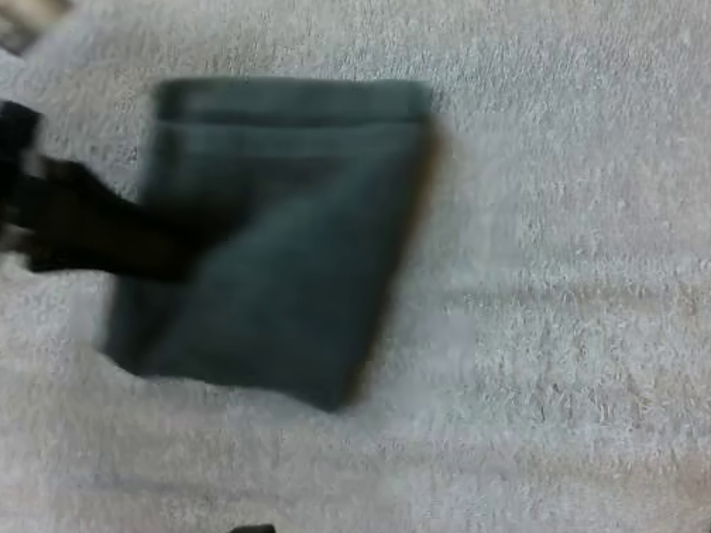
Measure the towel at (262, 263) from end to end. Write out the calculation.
Real size ≈ 14.7 cm
Edges: (237, 385), (300, 81)
Apparent size = sqrt((300 - 237)^2 + (385 - 81)^2) = 310 px
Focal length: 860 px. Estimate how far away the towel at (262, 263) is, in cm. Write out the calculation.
Distance from the camera = focal length * real size / apparent size = 860 * 14.7 / 310 = 40.8 cm
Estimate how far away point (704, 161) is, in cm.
32.6
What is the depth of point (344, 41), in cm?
40.8
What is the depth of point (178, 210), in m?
0.418
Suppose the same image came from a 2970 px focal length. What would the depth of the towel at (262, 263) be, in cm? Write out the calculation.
Distance from the camera = focal length * real size / apparent size = 2970 * 14.7 / 310 = 140.8 cm
